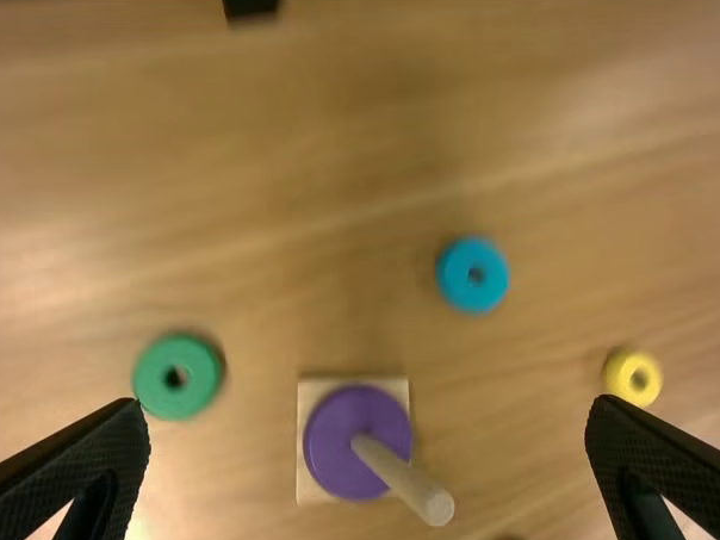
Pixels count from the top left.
does the camera sit more than 80 centimeters from the surface at (x=202, y=59)
True or false? false
How far does the surface at (x=622, y=459) sit from the surface at (x=438, y=125), in cm? 39.1
Compute the depth of the surface at (x=622, y=459) in camera coordinates. Give it in cm. 7.0
What's the depth of the surface at (x=686, y=160) in this frame, in cm? 48.9
